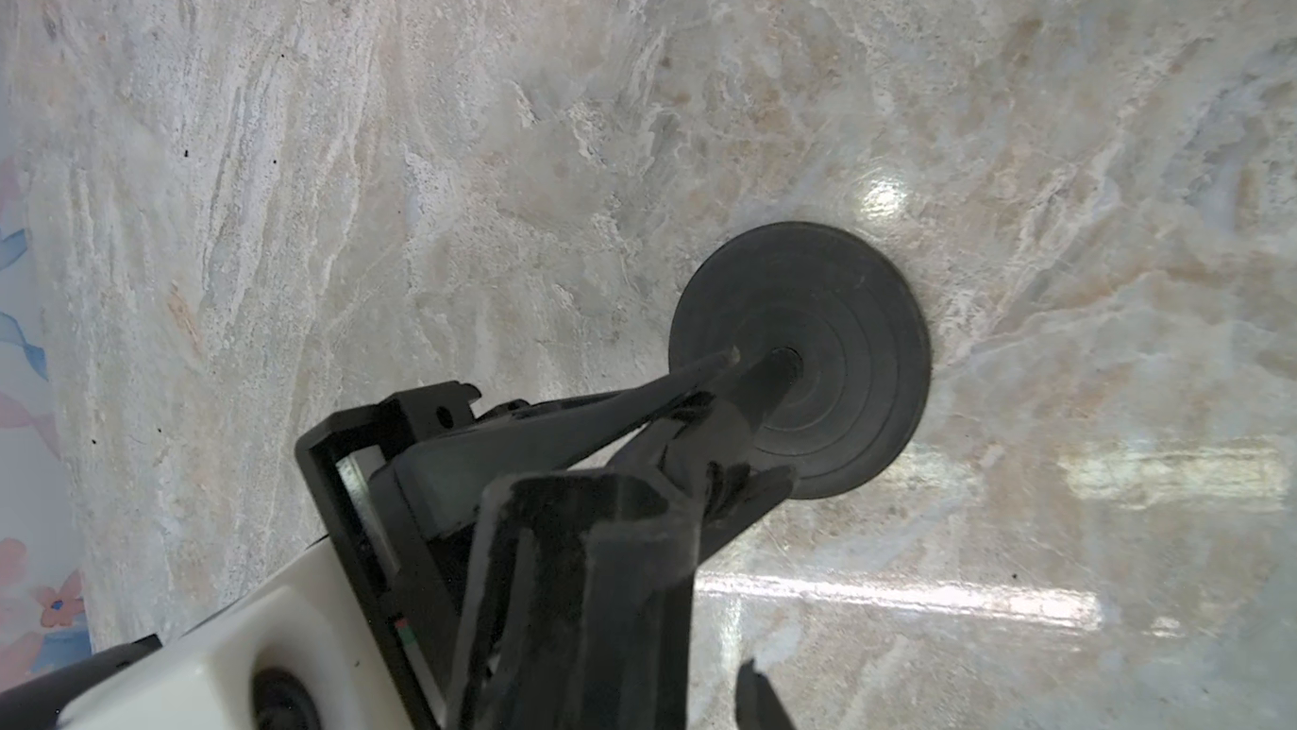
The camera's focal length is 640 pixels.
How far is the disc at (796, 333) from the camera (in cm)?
27.2
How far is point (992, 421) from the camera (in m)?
0.260
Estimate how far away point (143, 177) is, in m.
0.468
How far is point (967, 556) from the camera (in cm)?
26.8
